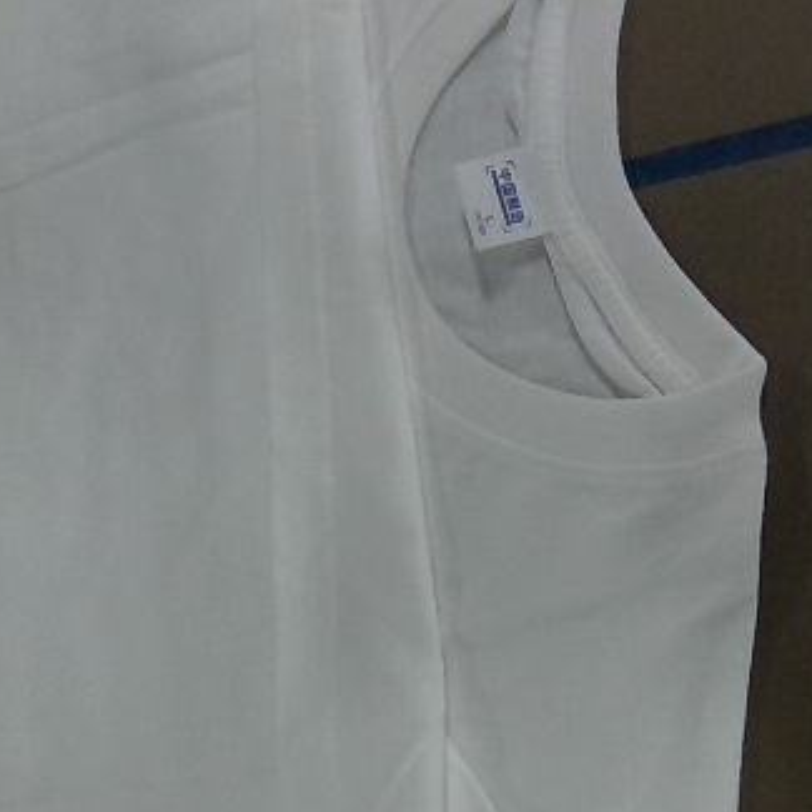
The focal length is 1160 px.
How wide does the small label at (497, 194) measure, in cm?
Somewhere near 2.2 centimeters.
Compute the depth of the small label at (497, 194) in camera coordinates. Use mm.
Somewhere near 364 millimeters.
